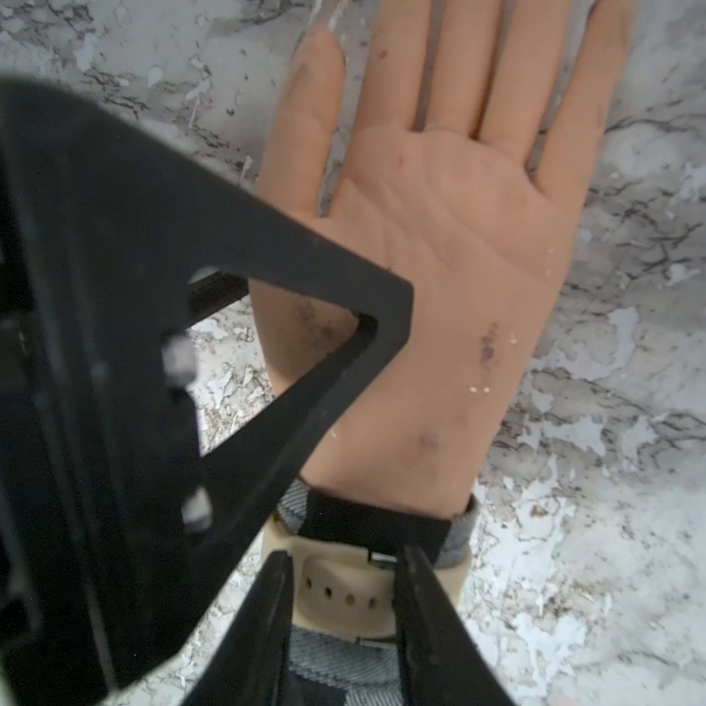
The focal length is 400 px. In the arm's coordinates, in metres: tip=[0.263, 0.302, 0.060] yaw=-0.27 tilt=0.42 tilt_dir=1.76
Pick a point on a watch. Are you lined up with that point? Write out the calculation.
Watch: at (333, 615)
Spot straight below the gripper: (362, 481)
Error right in the image ≈ 0.000 m
Error up in the image ≈ -0.009 m
Image right, in the arm's axes = (cos(yaw), sin(yaw)) = (cos(-0.27), sin(-0.27)) = (0.964, -0.267)
Image up, in the arm's axes = (-sin(yaw), cos(yaw)) = (0.267, 0.964)
Move = error right × image right + error up × image up = 0.000 × (0.964, -0.267) + (-0.009) × (0.267, 0.964) = (-0.002, -0.009) m
New position = tip + move = (0.263, 0.302) + (-0.002, -0.009) = (0.261, 0.293) m
Distance to move = √((-0.002)² + (-0.009)²) = 0.009 m
Lined up (within 0.02 m)? 0.009 < 0.02, so yes
